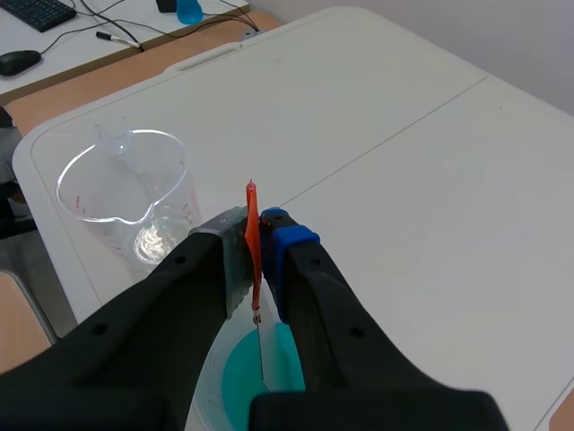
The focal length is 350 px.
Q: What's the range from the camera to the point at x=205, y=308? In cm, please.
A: Its depth is about 9.4 cm.
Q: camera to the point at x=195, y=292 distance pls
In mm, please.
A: The point at x=195, y=292 sits about 88 mm away.
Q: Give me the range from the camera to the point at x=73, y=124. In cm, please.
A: Around 40.4 cm.
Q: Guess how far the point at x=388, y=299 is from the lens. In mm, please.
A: Roughly 294 mm from the viewpoint.
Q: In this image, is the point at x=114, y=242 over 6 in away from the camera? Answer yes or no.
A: Yes.
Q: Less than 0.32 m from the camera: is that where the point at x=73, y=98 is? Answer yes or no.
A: No.
